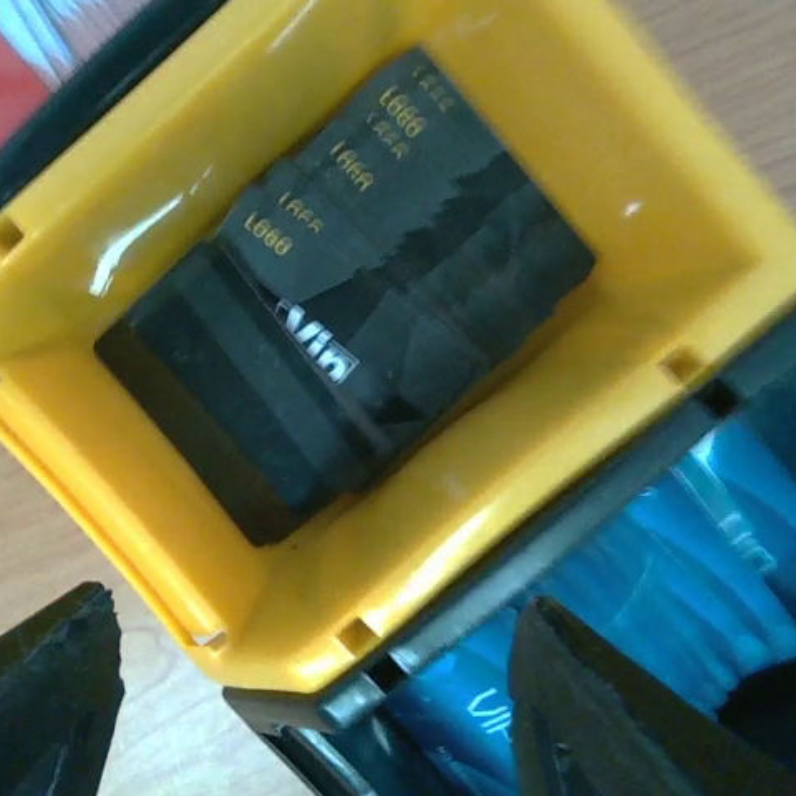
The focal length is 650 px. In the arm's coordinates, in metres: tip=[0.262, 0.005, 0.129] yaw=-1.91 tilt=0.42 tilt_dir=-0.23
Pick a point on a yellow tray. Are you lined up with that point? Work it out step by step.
Yellow tray: pixel (702, 257)
Going straight down, the gripper lands at: (340, 476)
Offset right in the picture ≈ 0.081 m
Offset up in the picture ≈ 0.059 m
Picture right, in the arm's axes = (cos(yaw), sin(yaw)) = (cos(-1.91), sin(-1.91)) = (-0.333, -0.943)
Picture up, in the arm's axes = (-sin(yaw), cos(yaw)) = (0.943, -0.333)
Move = offset right × picture right + offset up × picture up = 0.081 × (-0.333, -0.943) + 0.059 × (0.943, -0.333) = (0.029, -0.096) m
Target = tip + move = (0.262, 0.005) + (0.029, -0.096) = (0.291, -0.091) m
Length of the move = √(0.029² + (-0.096)²) = 0.100 m
Lined up (within 0.02 m)? 0.100 ≥ 0.02, so no
